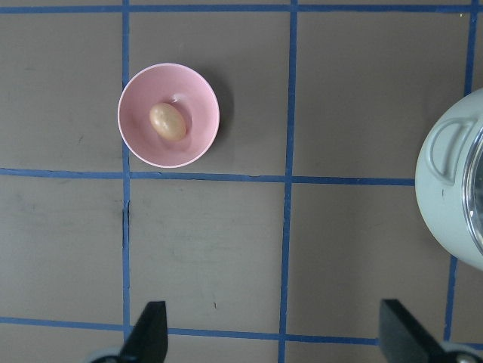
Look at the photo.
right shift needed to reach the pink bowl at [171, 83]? No.
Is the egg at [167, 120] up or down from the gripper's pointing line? Up.
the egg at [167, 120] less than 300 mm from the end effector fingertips No.
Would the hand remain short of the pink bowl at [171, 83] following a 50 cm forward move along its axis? No.
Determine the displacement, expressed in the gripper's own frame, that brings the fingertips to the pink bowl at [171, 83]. 112 mm to the left, 159 mm up and 339 mm forward.
